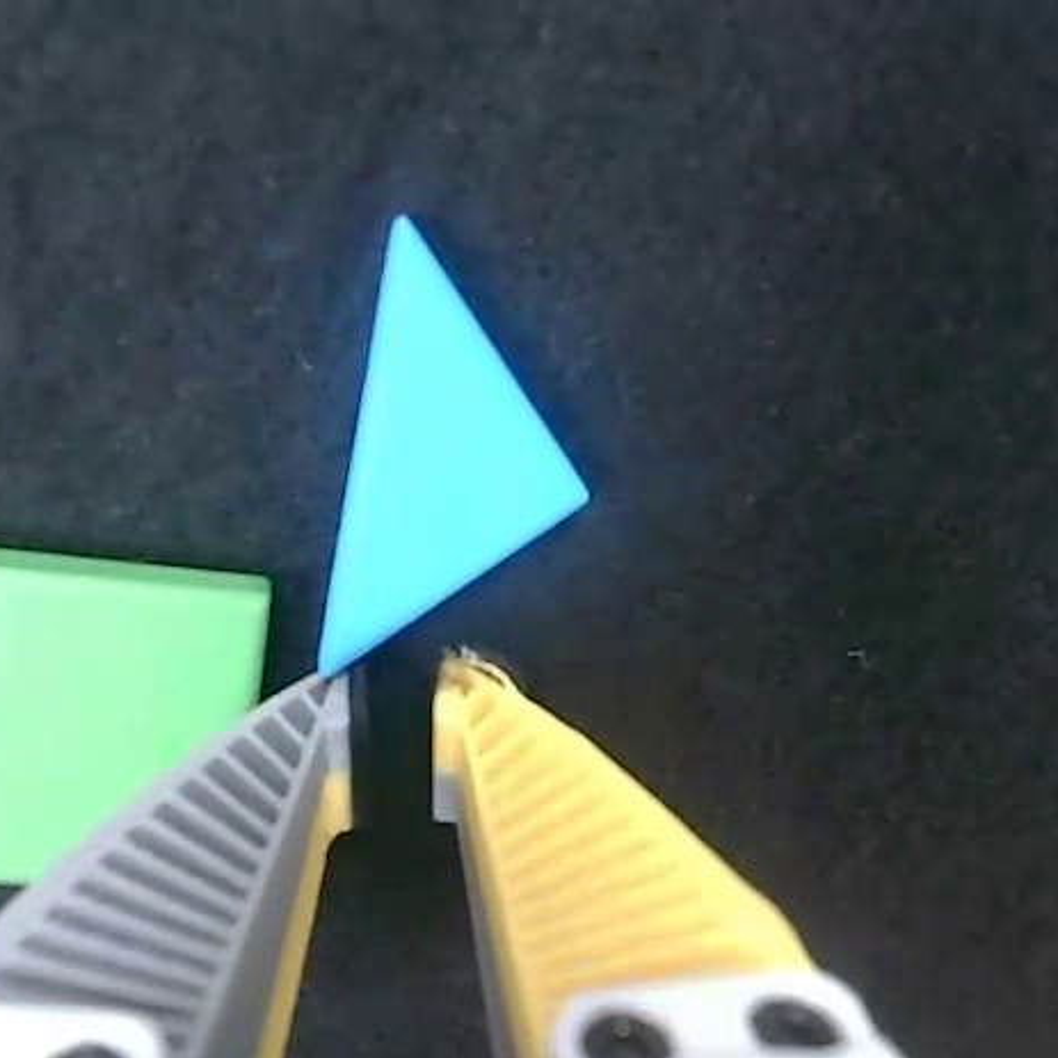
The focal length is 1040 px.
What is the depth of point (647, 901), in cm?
8.1
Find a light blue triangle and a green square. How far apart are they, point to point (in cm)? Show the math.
Light blue triangle: pixel (449, 455), depth ≈ 10.6 cm
Green square: pixel (81, 714), depth ≈ 10.9 cm
Gap across the image ≈ 4.7 cm
Depth gap = 10.9 - 10.6 = 0.3 cm
Distance = √(gap across the image² + depth gap²) = √(4.7² + 0.3²) = 4.7 cm
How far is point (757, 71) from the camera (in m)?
0.11
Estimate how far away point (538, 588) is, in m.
0.12
